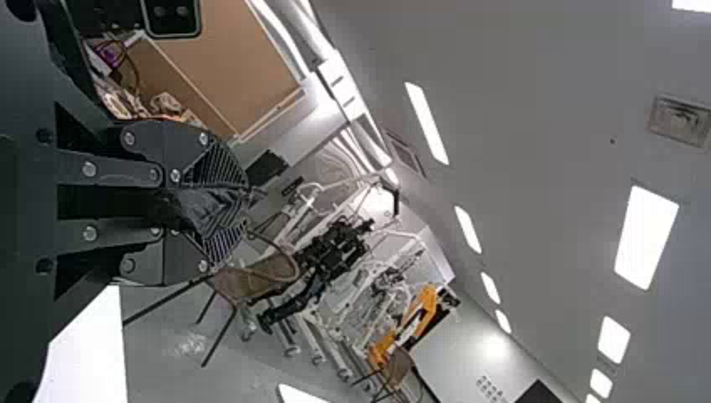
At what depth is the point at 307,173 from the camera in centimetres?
563.5

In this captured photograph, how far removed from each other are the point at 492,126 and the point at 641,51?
1.560 metres

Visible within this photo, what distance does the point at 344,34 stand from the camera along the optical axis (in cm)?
455.9

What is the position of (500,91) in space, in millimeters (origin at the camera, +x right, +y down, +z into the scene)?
(1075, -836, 2802)

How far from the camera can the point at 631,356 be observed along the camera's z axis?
4206mm

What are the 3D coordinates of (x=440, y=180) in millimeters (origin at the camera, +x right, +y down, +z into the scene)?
(1171, -286, 5412)

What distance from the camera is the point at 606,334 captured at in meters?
4.286

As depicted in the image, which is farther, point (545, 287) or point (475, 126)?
point (545, 287)

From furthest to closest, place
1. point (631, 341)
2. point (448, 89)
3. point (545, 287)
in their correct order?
point (545, 287) → point (631, 341) → point (448, 89)

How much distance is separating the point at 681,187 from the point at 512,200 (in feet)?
6.241

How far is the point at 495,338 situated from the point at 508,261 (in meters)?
3.354

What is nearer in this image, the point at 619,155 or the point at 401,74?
the point at 619,155

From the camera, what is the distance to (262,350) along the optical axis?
9.529ft

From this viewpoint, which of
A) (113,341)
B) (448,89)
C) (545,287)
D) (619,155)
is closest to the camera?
(113,341)

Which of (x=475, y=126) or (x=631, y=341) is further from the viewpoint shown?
(x=631, y=341)

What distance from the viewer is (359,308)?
5173mm

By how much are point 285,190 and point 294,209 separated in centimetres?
142.7

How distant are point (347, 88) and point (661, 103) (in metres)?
3.708

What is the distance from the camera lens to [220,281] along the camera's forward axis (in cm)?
190.8

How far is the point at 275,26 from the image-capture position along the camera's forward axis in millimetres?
4690

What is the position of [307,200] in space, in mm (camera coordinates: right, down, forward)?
(-552, 9, 3770)

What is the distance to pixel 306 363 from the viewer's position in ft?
11.488

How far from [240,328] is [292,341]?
0.731 meters
